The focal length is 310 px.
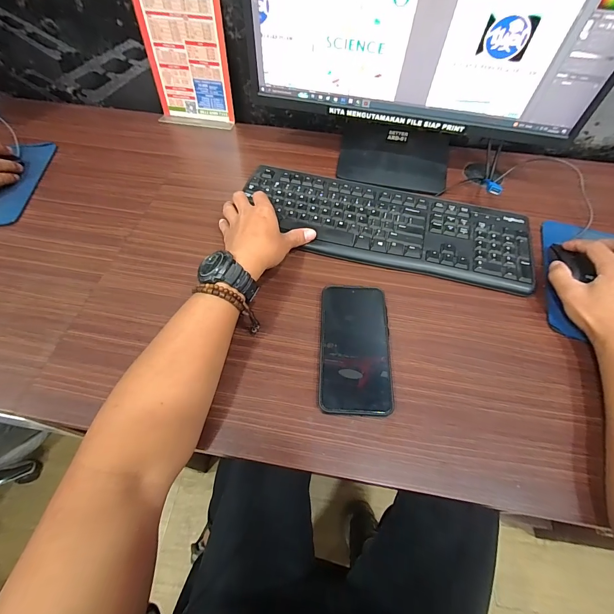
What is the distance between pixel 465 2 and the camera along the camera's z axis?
0.38 m

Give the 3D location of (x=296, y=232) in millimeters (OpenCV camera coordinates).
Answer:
(-15, -102, 430)

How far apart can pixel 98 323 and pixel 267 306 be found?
0.691 ft

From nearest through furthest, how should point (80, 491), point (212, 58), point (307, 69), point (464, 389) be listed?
1. point (80, 491)
2. point (464, 389)
3. point (307, 69)
4. point (212, 58)

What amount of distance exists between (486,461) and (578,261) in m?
0.29

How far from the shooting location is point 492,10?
0.38 m

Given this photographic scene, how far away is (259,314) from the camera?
397 millimetres

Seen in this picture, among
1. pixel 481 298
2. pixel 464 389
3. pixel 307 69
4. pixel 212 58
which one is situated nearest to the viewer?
pixel 464 389

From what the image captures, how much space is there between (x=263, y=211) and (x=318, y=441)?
0.904ft

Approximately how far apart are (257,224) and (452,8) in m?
0.36

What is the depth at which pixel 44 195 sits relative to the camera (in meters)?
0.52

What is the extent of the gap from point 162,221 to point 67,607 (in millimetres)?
436

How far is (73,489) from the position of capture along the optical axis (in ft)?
0.78

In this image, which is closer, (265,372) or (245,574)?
(265,372)

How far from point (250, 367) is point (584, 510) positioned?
35.7 cm

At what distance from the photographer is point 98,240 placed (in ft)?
1.51

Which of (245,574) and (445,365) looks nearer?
(445,365)

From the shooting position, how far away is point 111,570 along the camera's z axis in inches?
8.25

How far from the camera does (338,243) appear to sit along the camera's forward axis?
44.8cm

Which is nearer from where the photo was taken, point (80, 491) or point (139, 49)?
point (80, 491)

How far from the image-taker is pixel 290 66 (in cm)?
47.4

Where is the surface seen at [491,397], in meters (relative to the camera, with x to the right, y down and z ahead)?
(0.205, 0.101, 0.348)

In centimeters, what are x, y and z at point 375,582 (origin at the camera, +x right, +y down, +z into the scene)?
(10.0, 39.8, 45.0)
